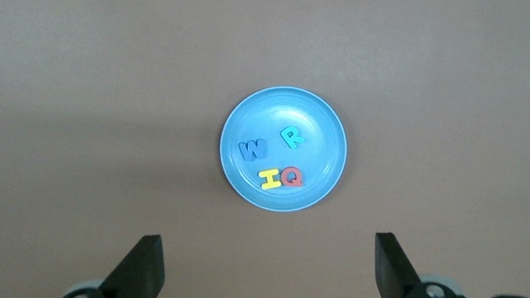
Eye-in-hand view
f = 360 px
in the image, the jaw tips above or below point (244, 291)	above
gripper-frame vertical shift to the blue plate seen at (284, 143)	down: 5 cm
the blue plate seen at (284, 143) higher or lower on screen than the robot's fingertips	higher
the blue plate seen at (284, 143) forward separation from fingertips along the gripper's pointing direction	42 cm
